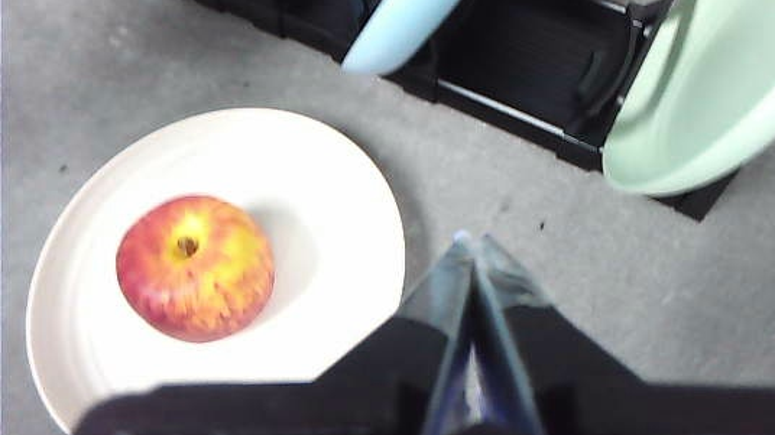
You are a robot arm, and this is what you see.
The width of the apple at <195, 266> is 7.4cm.
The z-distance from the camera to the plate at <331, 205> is 38.0cm.
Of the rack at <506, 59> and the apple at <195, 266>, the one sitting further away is the rack.
